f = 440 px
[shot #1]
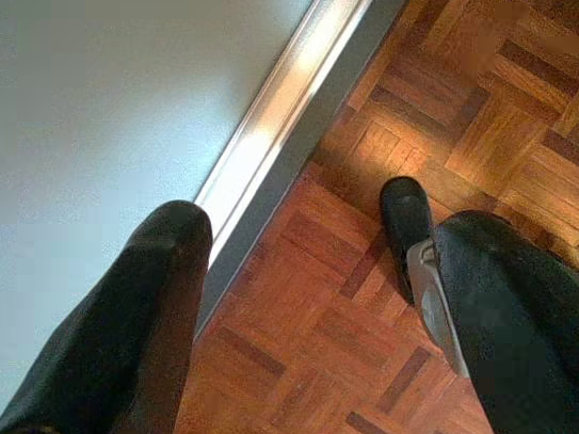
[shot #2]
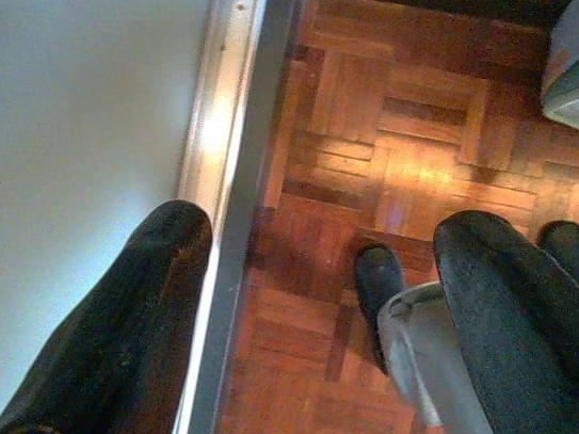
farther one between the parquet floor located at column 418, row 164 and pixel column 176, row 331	the parquet floor located at column 418, row 164
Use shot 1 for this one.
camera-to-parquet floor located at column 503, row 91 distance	0.60 m
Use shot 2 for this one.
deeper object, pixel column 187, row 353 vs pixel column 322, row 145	pixel column 322, row 145
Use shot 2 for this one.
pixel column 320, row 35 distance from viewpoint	0.65 m
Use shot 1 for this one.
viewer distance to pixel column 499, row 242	0.08 m
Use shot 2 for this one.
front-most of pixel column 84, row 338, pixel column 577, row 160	pixel column 84, row 338
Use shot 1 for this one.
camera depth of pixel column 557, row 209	0.61 m
